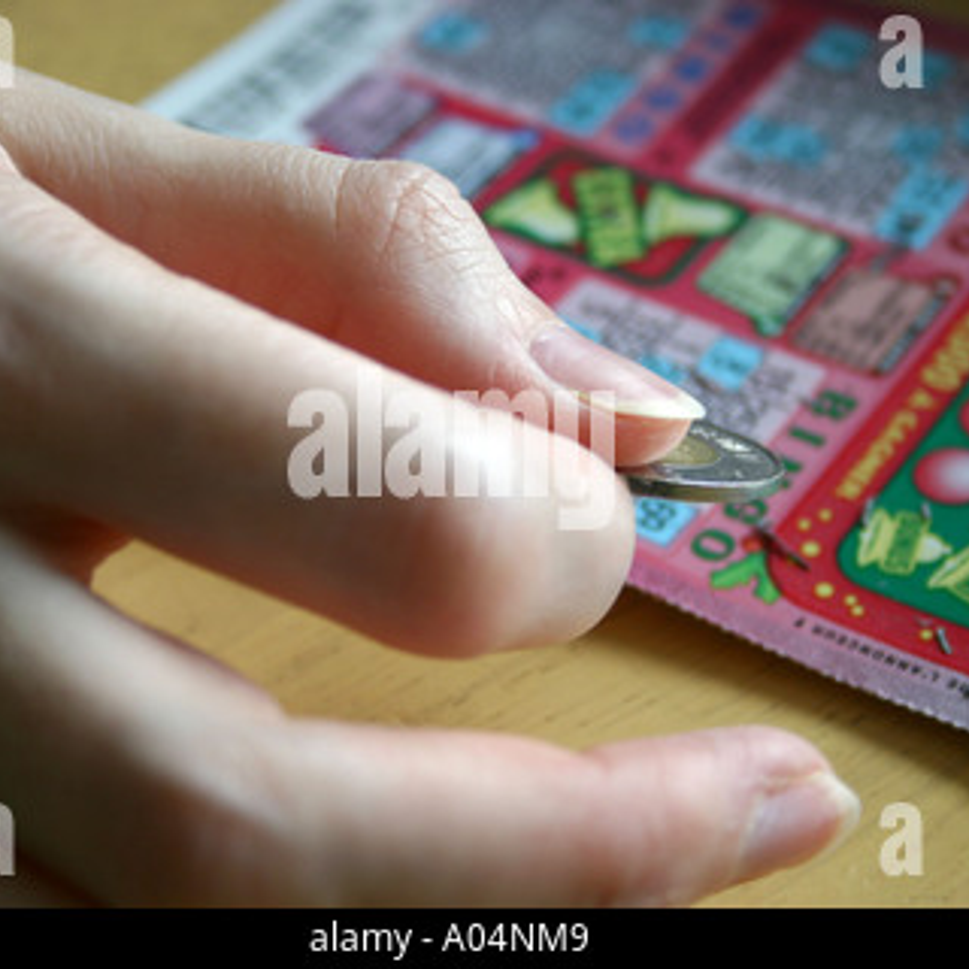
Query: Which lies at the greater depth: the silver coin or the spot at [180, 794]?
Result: the silver coin
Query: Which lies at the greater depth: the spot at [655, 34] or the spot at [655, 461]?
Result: the spot at [655, 34]
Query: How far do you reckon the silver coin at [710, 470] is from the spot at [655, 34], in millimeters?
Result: Around 111 mm, point to point.
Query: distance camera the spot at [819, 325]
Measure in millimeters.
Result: Around 277 mm.
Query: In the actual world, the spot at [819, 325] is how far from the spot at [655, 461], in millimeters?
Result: It comes to 59 mm.
